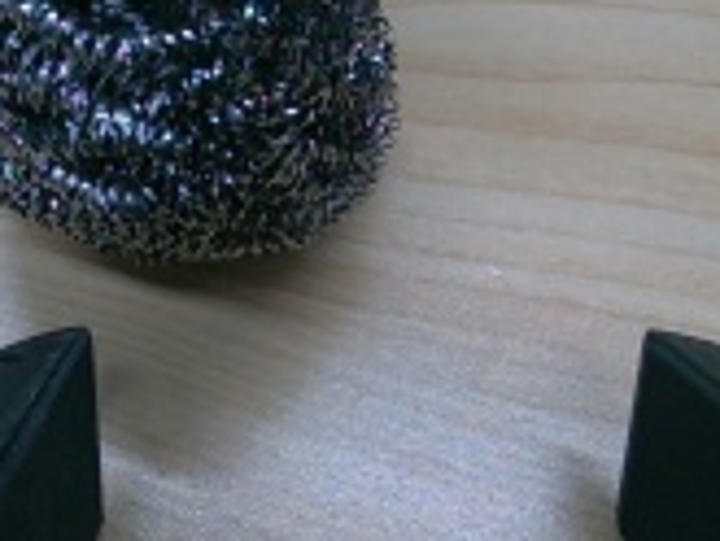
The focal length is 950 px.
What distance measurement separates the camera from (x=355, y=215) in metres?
0.13

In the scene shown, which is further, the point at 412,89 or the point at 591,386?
the point at 412,89

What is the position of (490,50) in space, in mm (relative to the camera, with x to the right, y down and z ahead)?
(20, -33, 151)

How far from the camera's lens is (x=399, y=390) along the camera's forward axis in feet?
0.39

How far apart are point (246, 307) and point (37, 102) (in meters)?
0.04

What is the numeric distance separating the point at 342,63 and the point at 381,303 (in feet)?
0.11

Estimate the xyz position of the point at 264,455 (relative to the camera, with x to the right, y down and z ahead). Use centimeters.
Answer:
(-1.2, 2.2, 11.1)

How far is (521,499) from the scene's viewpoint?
111 mm

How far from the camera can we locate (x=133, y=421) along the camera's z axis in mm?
112

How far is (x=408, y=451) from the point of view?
4.45 inches

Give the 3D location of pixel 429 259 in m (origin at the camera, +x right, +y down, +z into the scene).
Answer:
(0.009, -0.001, 0.128)

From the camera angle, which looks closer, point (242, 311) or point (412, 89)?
point (242, 311)

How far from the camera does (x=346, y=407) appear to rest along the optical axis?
116 millimetres

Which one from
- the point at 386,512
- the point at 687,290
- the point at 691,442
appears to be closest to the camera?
the point at 691,442

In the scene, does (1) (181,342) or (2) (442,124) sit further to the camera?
(2) (442,124)

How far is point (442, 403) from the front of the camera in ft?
0.38

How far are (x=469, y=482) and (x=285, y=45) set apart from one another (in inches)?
2.11

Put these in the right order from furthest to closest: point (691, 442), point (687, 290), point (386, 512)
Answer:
1. point (687, 290)
2. point (386, 512)
3. point (691, 442)

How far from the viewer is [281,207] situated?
0.10 metres

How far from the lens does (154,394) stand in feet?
0.38

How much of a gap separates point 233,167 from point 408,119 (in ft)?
0.17

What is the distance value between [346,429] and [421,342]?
0.02 metres
